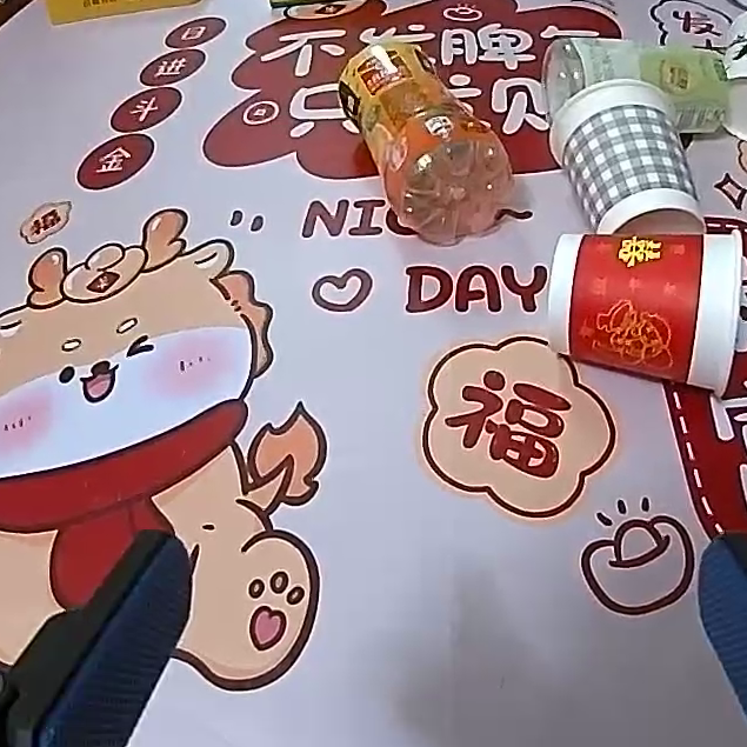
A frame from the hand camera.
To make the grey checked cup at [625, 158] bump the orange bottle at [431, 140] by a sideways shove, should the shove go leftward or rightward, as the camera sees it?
leftward
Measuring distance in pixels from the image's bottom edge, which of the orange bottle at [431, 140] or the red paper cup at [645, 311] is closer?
the red paper cup
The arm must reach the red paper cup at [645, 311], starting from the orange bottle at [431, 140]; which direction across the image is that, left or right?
right
